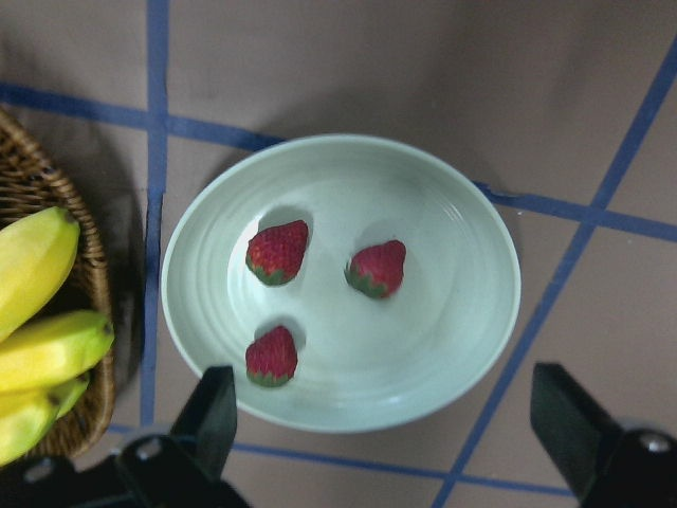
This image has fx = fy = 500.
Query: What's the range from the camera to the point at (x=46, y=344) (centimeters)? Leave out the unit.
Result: 24.1
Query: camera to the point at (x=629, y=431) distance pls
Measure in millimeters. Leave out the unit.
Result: 104
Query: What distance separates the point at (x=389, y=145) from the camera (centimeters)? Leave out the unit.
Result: 22.6
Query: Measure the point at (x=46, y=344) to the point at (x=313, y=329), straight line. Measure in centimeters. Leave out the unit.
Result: 14.2
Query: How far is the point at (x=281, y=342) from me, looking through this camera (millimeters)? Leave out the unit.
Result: 293
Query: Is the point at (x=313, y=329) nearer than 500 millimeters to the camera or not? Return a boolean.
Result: true
